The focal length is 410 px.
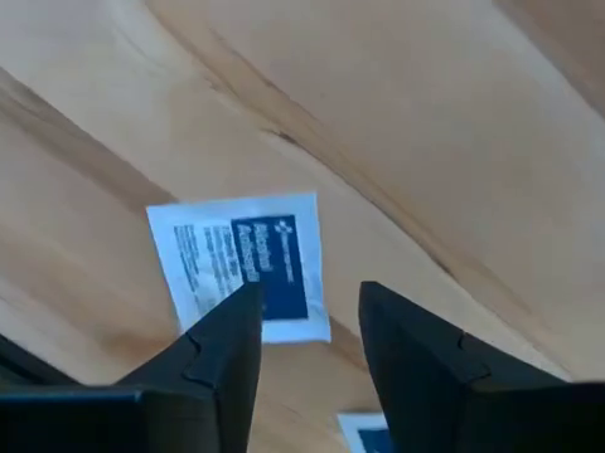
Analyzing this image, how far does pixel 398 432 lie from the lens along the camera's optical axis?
0.275 ft

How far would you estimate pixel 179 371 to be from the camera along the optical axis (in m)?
0.06

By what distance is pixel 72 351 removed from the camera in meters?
0.16

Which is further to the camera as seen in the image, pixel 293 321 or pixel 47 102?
pixel 293 321

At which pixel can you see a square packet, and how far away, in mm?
(240, 263), 130 mm

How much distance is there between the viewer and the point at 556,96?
0.10 metres

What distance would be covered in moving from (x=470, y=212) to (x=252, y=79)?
0.07m

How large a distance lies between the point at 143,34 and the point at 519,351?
0.14m

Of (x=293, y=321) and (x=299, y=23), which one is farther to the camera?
(x=293, y=321)

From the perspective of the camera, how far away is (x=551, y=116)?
0.335ft

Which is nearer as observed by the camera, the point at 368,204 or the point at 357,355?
the point at 368,204

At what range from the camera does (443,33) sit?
0.10m

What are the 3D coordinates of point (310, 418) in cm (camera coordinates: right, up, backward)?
(0.3, -7.4, -15.9)

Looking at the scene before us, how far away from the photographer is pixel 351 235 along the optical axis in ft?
0.40

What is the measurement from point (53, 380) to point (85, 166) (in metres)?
0.10

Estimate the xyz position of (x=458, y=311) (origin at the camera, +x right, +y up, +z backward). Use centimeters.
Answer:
(4.8, -2.6, -13.0)

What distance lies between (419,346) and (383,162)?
0.05 meters

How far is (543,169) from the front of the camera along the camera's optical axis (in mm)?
108
